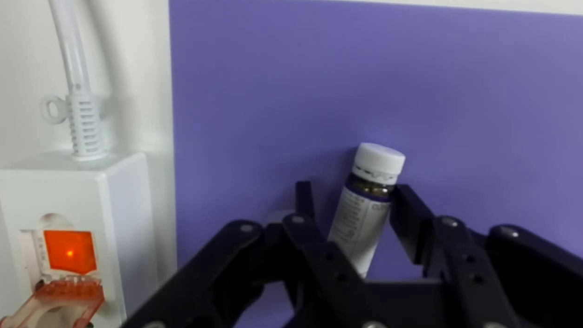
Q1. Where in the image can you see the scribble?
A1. I can't tell, because I don't see any scribble.

Q2. Say whether the bottle is located less than 0.37 metres from the camera that shot this. True or false?
A2. True.

Q3. Is the spot at pixel column 406, row 30 less than 0.07 metres away from where the picture was taken? True or false?
A3. False.

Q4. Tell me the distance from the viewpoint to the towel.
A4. I don't see the towel anywhere in the frame.

